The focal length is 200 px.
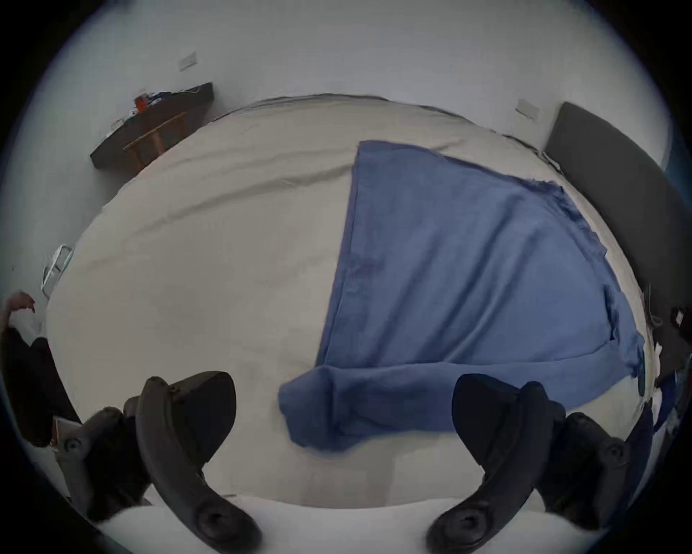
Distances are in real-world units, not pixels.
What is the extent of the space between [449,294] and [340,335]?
0.103 meters

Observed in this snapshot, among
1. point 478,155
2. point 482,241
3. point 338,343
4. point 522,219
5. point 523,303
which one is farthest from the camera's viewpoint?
point 478,155

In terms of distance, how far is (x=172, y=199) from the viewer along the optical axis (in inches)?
9.69

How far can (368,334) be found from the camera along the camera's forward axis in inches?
5.80

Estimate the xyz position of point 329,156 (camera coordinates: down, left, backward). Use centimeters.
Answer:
(-20.8, 2.8, -31.3)

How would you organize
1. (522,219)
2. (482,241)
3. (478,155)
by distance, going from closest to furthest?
(482,241) < (522,219) < (478,155)

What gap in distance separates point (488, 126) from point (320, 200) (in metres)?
1.348

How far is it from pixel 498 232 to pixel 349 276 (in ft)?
0.688

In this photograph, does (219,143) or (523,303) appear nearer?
(523,303)

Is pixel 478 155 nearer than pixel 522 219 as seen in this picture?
No

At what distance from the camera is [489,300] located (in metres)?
0.164

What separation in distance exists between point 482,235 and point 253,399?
0.932ft

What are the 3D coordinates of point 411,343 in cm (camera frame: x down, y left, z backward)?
(5.0, -4.9, -14.5)

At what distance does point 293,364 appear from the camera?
135 millimetres

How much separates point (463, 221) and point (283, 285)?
0.222 m

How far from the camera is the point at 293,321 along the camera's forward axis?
0.500 ft

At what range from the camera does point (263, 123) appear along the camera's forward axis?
1.581 ft

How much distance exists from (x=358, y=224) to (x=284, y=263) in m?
0.087

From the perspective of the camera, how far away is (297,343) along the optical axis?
143 mm

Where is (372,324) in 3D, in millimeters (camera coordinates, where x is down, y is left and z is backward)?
(36, -20, -152)

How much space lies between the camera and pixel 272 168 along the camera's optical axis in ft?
0.939

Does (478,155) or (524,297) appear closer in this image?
(524,297)

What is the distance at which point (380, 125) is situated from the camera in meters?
0.460
